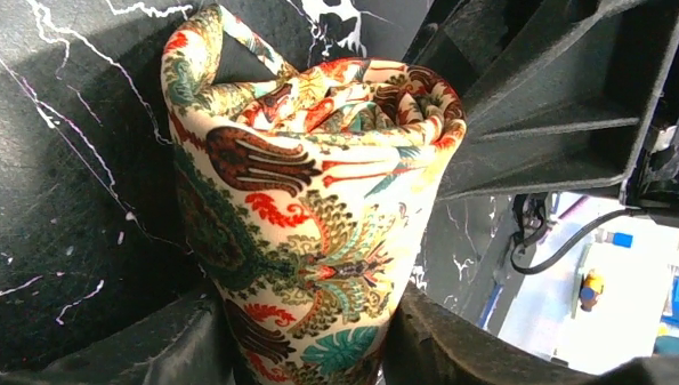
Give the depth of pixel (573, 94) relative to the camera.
That's 153 mm.
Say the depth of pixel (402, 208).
That's 91 mm.
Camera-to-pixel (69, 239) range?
104 mm, roughly.
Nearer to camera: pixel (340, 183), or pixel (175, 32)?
Pixel (340, 183) is in front.
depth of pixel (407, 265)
Around 105 mm.
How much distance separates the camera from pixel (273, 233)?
I'd say 88 mm.
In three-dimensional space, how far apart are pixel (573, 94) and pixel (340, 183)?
103 mm
